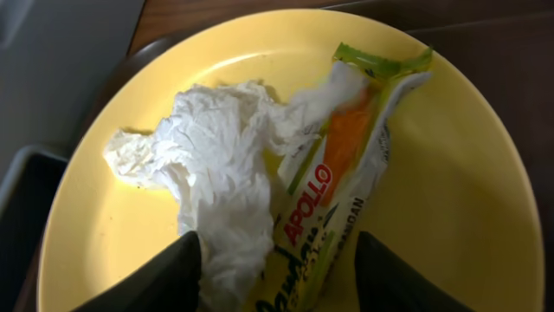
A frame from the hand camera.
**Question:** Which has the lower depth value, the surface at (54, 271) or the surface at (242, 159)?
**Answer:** The surface at (242, 159).

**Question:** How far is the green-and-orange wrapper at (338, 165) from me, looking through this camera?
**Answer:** Approximately 10.2 cm.

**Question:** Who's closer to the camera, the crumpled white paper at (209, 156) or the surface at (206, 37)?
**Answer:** The crumpled white paper at (209, 156).

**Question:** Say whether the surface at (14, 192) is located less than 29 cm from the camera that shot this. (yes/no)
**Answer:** Yes.

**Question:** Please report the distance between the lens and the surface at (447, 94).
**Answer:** Approximately 10.6 cm.

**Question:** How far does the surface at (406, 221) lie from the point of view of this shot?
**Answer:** Approximately 10.7 cm.

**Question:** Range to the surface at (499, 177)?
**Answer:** Approximately 9.2 cm.

